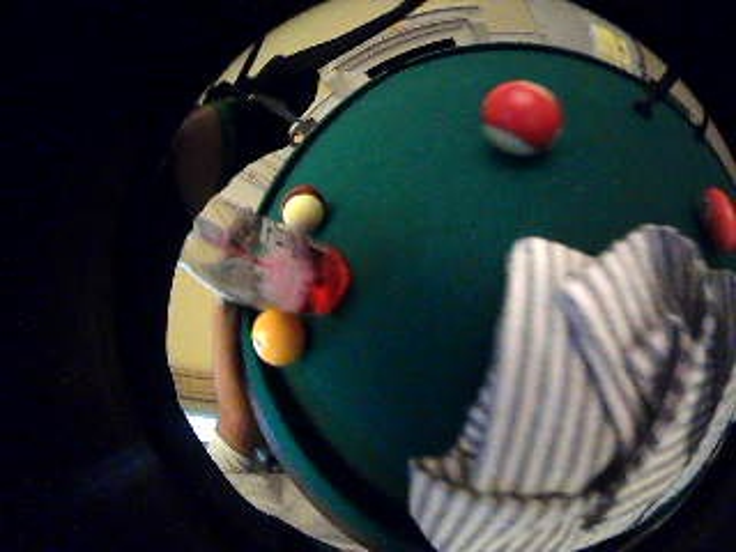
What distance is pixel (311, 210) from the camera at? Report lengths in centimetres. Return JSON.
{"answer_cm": 19.2}
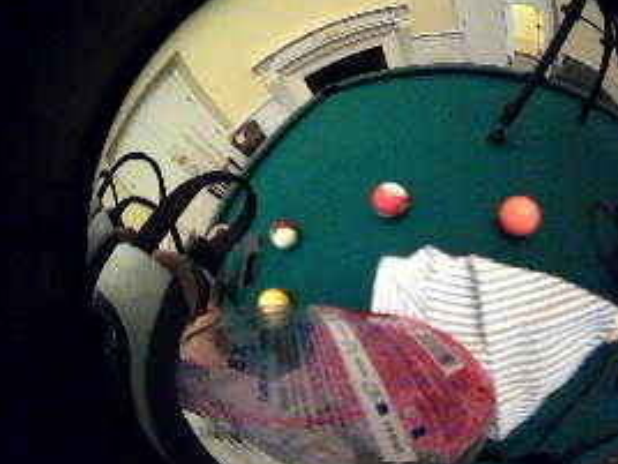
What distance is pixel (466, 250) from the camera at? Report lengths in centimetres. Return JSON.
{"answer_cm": 20.7}
